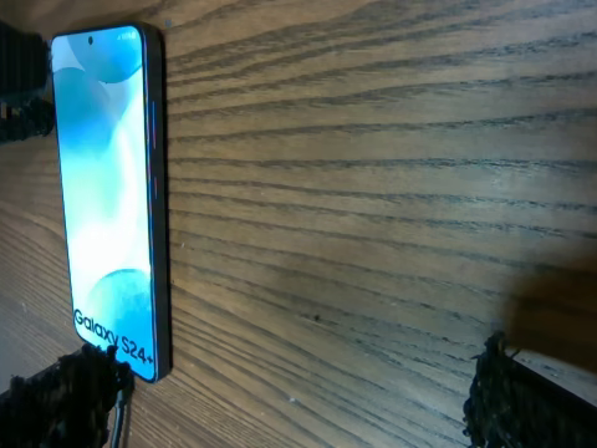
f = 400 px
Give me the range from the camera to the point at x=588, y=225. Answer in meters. Looks like 0.092 meters.
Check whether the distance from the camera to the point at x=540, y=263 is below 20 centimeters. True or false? true
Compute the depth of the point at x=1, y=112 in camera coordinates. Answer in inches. 7.8 inches.
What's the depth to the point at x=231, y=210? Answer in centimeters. The camera is 15.3 centimeters from the point at x=231, y=210.
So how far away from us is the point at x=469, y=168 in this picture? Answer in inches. Roughly 4.1 inches from the viewpoint.
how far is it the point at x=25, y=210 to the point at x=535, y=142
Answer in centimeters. Approximately 27.6 centimeters.
